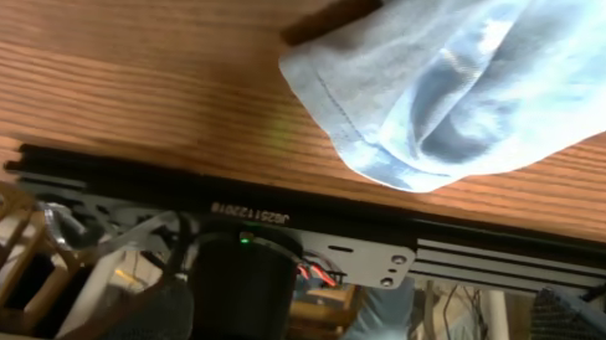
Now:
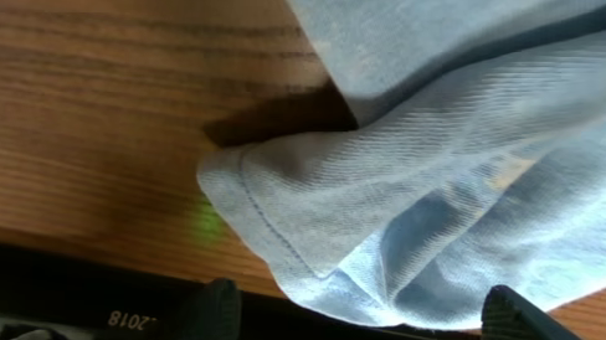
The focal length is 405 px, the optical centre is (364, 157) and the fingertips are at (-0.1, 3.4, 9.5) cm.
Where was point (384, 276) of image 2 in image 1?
[412, 129]
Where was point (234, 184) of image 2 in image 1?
[305, 64]
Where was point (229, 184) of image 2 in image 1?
[301, 65]
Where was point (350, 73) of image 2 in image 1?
out of view
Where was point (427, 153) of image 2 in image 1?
[430, 13]
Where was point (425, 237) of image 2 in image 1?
[439, 96]
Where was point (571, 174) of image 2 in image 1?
[538, 33]
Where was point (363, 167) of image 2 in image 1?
[390, 31]
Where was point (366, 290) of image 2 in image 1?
[402, 160]
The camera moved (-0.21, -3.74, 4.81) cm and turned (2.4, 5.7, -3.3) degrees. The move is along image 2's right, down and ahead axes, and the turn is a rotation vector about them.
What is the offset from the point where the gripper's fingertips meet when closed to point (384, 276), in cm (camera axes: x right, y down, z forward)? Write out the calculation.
Match in image 1: (412, 129)
Lens distortion: small
Without the rotation = (412, 129) rotated by (-2.4, -5.7, 3.3) degrees = (372, 148)
Parallax in y = 148 − 276 = -128 px
Pixels from centre = 148 − 157 = -9 px
Depth = (focal length × move down − pixels from centre × move ahead) / parallax = (405 × (-3.74) − (-9) × 4.81) / (-128) = (-1514.7 − (-43.29)) / (-128) = -1471.41 / (-128) = 11.5 cm
Right of the camera = (x − centre x) × depth / focal length = (384 − 364) × 11.5 / 405 = 0.6 cm
Down from the camera = (y − centre y) × depth / focal length = (276 − 157) × 11.5 / 405 = 3.4 cm
From the fingertips = (right, down, depth) − fingertips = (0.6, 3.4, 11.5) − (-0.1, 3.4, 9.5) = (0.7, 0.0, 2.0) cm
Between the fingers? no
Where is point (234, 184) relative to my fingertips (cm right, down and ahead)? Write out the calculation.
Match in image 1: (305, 64)
Lens distortion: small
Without the rotation = (305, 64) rotated by (-2.4, -5.7, 3.3) degrees = (269, 76)
Parallax in y = 76 − 184 = -108 px
Pixels from centre = 76 − 157 = -81 px
Depth = (focal length × move down − pixels from centre × move ahead) / parallax = (405 × (-3.74) − (-81) × 4.81) / (-108) = (-1514.7 − (-389.61)) / (-108) = -1125.09 / (-108) = 10.4 cm
Right of the camera = (x − centre x) × depth / focal length = (234 − 364) × 10.4 / 405 = -3.3 cm
Down from the camera = (y − centre y) × depth / focal length = (184 − 157) × 10.4 / 405 = 0.7 cm
From the fingertips = (right, down, depth) − fingertips = (-3.3, 0.7, 10.4) − (-0.1, 3.4, 9.5) = (-3.2, -2.7, 0.9) cm
Between the fingers? no
